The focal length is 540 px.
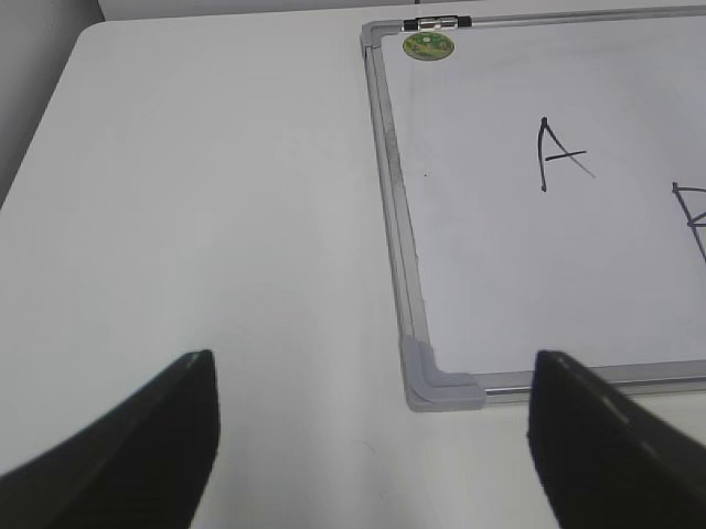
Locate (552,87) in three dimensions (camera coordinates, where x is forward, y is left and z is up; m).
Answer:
(0.538, -0.196, 0.157)

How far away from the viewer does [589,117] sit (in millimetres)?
508

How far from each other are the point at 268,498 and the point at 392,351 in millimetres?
119

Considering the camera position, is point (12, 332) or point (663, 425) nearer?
point (663, 425)

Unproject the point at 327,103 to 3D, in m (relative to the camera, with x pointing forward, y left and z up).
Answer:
(0.539, 0.026, 0.143)

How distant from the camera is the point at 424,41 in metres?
0.595

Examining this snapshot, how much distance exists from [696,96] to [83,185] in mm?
572

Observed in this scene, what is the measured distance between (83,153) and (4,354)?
7.98 inches

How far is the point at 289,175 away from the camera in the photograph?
47.7 cm

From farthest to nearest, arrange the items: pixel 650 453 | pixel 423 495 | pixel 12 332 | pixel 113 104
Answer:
pixel 113 104 → pixel 12 332 → pixel 423 495 → pixel 650 453

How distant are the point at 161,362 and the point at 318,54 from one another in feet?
1.231

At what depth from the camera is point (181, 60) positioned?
0.591 m

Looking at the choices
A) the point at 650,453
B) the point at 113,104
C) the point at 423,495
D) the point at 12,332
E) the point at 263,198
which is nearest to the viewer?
the point at 650,453

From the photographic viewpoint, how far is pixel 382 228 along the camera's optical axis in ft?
1.432

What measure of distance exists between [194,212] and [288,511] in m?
0.249

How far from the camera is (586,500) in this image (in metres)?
0.093

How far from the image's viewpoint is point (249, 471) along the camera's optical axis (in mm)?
322

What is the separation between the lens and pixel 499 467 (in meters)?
0.320

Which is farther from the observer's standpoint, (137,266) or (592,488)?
(137,266)

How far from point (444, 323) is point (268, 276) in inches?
5.32

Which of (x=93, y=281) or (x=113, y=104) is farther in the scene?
(x=113, y=104)

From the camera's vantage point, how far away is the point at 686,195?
0.445m

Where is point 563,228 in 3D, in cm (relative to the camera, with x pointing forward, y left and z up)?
(42.8, -16.5, 1.4)
